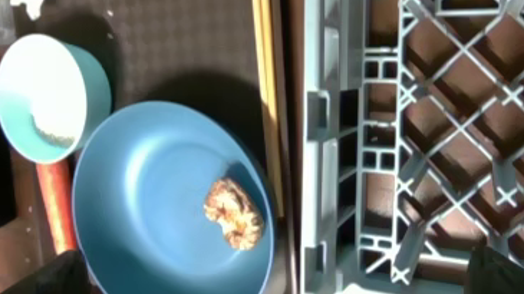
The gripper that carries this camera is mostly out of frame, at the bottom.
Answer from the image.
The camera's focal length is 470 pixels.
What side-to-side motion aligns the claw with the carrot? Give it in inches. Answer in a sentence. Centering the tool tip on the carrot calls for a sideways translation of 9.0 inches to the left.
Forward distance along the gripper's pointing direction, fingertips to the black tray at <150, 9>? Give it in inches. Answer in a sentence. Depth-wise, along the approach, the black tray at <150, 9> lies in front of the fingers by 14.0 inches.
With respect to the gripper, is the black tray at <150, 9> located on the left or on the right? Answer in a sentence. For alignment with the black tray at <150, 9>, the direction of travel is left.
